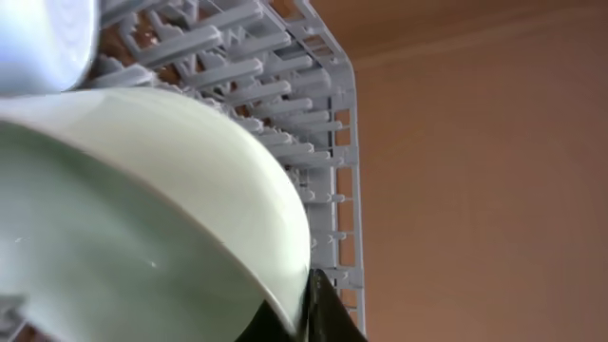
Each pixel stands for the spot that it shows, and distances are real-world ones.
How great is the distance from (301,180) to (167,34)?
296 mm

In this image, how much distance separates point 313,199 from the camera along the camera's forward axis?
49.3 cm

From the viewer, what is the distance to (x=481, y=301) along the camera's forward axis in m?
0.55

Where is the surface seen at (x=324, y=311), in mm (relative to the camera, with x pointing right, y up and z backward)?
(5, -30, -65)

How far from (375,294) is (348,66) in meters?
0.45

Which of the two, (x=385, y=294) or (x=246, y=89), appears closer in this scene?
(x=246, y=89)

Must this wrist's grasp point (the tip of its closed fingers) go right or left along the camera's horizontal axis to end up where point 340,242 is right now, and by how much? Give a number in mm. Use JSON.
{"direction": "right", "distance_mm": 64}

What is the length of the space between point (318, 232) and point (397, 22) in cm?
43.4

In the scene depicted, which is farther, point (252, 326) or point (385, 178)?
point (385, 178)

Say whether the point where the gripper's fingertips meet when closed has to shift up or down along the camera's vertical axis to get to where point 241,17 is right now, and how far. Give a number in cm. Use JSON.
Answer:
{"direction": "up", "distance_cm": 17.4}

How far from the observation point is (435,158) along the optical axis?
61.9cm

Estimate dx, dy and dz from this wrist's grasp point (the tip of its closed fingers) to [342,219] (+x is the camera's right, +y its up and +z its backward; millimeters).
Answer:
(67, -45, -401)

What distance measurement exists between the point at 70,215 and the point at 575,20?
0.78 m

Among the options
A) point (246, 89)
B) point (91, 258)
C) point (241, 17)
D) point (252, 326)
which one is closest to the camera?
point (252, 326)

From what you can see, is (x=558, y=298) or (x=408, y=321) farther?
(x=408, y=321)

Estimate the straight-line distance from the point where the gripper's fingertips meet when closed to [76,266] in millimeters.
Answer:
111

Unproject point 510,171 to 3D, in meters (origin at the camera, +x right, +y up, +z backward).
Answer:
(0.384, -0.002, -0.560)

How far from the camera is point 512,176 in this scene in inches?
21.96

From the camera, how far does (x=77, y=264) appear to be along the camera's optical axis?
139mm

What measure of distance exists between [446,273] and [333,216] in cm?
27.1

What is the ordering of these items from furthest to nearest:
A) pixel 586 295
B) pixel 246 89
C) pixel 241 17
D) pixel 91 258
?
1. pixel 586 295
2. pixel 246 89
3. pixel 241 17
4. pixel 91 258

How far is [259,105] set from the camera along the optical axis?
1.278 ft

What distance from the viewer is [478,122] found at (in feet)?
1.95

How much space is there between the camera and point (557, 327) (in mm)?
501

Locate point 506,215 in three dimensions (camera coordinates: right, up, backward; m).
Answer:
(0.373, -0.081, -0.553)

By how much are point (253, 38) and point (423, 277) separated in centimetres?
52.5

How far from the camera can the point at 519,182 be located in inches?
21.74
